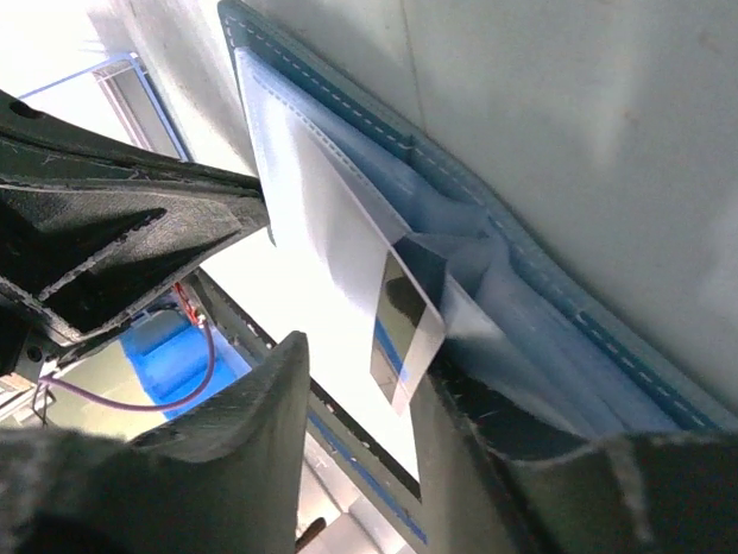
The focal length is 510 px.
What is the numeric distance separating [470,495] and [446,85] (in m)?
0.06

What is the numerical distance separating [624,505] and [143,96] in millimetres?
258

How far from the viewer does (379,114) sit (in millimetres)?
97

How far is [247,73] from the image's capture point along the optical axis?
0.11m

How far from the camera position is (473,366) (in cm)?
10.5

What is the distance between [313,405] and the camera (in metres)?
0.37

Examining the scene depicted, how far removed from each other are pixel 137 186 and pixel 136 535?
0.436 ft

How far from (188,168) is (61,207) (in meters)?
0.04

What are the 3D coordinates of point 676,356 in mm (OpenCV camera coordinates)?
(48, 12, 79)

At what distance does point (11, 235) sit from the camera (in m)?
0.16

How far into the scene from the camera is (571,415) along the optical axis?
0.282 feet

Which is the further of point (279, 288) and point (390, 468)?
point (390, 468)

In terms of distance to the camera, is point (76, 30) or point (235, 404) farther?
point (76, 30)

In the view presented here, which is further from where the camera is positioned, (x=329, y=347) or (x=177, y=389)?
(x=177, y=389)

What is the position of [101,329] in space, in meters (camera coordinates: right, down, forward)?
(-0.095, 0.019, 0.179)

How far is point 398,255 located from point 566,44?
0.05 metres

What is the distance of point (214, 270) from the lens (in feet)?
1.25

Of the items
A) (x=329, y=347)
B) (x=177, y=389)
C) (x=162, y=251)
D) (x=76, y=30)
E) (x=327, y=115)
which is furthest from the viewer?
(x=177, y=389)

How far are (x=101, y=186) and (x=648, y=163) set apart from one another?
0.14 metres

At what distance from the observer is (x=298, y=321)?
0.26 meters

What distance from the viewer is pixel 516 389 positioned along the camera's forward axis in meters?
0.10

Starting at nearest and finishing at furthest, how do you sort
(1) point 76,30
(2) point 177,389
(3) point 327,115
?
(3) point 327,115 → (1) point 76,30 → (2) point 177,389

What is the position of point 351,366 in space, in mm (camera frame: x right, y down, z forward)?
(-8, 42, 236)
